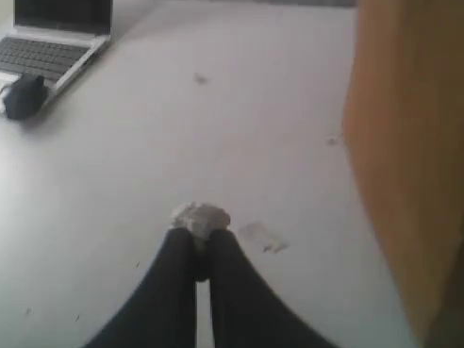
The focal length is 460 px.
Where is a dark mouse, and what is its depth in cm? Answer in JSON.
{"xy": [25, 96], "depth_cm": 69.5}
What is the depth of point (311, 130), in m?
0.543
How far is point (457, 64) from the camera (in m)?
0.225
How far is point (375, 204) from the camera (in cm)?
40.9
